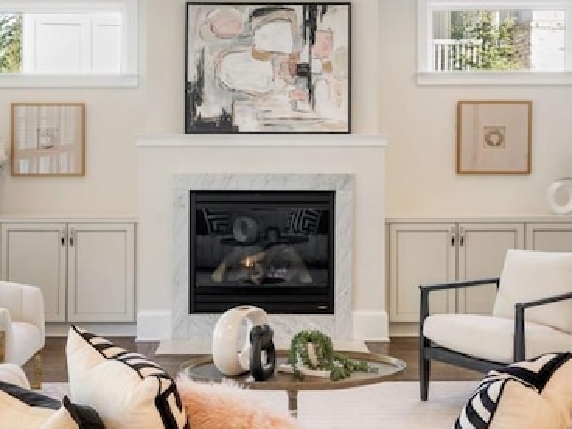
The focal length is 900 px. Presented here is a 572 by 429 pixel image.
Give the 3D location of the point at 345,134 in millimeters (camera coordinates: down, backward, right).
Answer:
(-562, -6300, 419)

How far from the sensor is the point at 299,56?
20.7 feet

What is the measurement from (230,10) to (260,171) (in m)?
1.16

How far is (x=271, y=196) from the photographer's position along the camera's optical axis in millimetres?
6329

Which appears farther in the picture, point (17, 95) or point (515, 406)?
point (17, 95)

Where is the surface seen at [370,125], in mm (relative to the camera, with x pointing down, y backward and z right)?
(-635, -6377, 601)

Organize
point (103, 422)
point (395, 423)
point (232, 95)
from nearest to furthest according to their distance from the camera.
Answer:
1. point (103, 422)
2. point (395, 423)
3. point (232, 95)

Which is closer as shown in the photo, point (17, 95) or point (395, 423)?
point (395, 423)

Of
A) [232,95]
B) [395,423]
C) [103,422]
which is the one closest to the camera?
[103,422]

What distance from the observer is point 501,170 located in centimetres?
696

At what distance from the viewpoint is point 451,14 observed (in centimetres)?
697

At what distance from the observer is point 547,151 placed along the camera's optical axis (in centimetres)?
699

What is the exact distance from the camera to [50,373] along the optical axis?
5.39 meters

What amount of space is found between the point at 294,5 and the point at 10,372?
13.8ft

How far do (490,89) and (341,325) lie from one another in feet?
7.17

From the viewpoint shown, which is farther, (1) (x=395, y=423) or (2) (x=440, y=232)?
(2) (x=440, y=232)

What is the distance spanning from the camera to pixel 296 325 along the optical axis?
6.32 metres

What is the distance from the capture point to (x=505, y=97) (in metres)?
6.94

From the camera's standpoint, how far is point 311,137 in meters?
6.30

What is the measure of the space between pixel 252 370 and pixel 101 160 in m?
3.69

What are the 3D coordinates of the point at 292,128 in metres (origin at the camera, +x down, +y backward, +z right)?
(-0.61, -6.33, 0.05)

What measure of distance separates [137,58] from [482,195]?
2.87 metres

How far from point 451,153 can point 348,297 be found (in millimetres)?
1479
